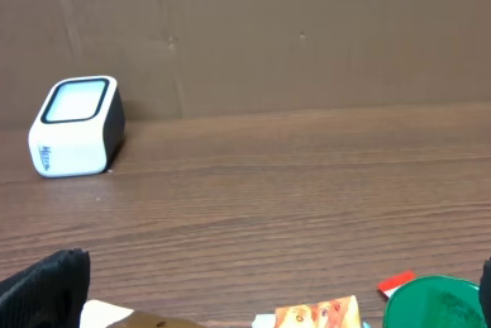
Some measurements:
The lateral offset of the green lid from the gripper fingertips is 71 mm to the right.
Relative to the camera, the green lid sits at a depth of 195 mm.
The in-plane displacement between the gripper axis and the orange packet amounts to 18 mm to the right and 129 mm down.
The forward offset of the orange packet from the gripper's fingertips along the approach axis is 90 mm.
